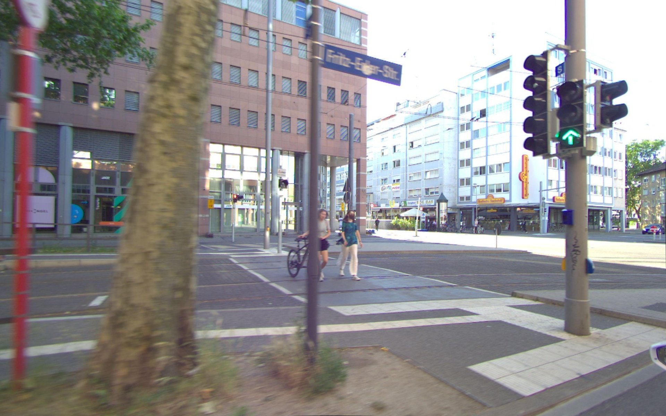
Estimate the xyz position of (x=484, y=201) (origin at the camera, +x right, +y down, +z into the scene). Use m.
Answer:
(22.03, -1.20, 50.62)

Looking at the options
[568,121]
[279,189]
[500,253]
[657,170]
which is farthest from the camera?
[657,170]

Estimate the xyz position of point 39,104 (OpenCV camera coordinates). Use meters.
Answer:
(-17.93, -6.18, 20.69)

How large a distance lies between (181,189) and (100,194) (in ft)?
98.6

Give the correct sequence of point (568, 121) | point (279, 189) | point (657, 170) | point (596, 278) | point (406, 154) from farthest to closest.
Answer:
point (657, 170)
point (406, 154)
point (279, 189)
point (596, 278)
point (568, 121)

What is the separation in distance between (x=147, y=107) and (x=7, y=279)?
7872 millimetres

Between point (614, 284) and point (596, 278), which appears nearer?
point (614, 284)

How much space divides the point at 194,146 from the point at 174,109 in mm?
304

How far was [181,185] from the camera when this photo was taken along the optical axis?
2716 millimetres

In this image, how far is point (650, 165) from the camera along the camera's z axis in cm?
7721

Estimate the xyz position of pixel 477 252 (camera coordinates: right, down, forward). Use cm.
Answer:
(611, 173, 1473)

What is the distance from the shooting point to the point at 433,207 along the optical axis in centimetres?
5620

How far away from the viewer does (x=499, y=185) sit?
49233 mm

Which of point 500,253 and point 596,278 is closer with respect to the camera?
point 596,278

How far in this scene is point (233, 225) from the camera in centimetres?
2690

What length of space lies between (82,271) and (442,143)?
175 ft

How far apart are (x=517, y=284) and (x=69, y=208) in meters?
25.2

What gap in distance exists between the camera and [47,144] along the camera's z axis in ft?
69.0

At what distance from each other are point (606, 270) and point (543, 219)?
39275 millimetres

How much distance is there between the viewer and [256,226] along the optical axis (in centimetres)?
2754

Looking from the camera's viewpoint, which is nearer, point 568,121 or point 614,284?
point 568,121

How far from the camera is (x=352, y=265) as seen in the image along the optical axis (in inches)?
342

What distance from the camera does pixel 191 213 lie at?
2.77 m
